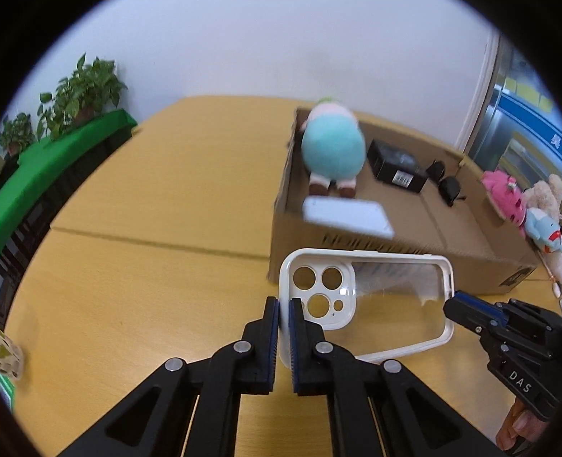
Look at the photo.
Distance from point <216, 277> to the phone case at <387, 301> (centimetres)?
18.5 cm
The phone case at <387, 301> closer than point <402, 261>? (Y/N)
N
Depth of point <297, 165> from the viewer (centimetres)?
36.4 cm
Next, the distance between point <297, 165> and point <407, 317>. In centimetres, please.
28.4 cm
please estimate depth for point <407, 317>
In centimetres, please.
19.7 cm
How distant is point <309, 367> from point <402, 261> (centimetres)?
10.9 cm
